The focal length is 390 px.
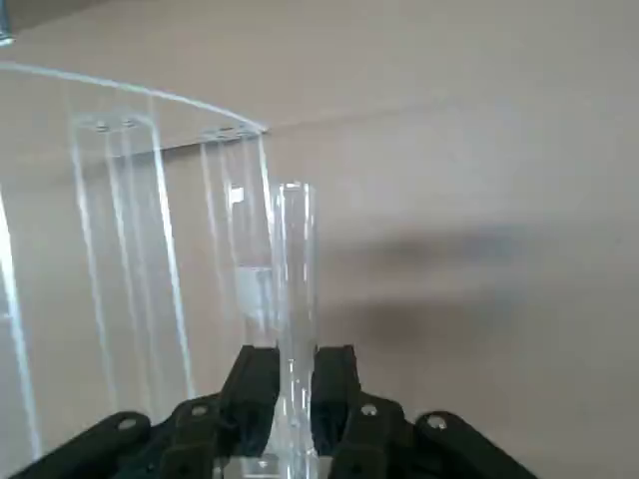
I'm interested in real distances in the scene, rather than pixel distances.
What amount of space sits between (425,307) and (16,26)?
0.48 meters

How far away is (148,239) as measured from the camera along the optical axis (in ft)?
1.24

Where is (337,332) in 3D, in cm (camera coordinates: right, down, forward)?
(1.4, 8.0, 34.8)

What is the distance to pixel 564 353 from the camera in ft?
1.02

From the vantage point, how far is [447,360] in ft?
1.09

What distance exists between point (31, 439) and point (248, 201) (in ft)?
1.23

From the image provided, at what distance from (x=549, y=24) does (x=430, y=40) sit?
88 millimetres

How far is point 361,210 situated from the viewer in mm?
335

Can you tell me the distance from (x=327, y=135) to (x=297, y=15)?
0.349ft

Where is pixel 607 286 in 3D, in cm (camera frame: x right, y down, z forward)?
(22.4, 3.4, 30.1)

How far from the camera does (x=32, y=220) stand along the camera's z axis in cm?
40.3

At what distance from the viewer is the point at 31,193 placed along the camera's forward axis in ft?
1.31

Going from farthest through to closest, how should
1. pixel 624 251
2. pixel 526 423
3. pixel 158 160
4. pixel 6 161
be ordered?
pixel 6 161, pixel 158 160, pixel 526 423, pixel 624 251

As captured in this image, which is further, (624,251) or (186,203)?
(186,203)

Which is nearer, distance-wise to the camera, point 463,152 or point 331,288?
point 463,152

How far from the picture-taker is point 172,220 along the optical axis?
37.0 cm

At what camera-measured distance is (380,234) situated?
333mm

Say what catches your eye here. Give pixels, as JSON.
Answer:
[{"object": "thermometer", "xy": [294, 268]}]
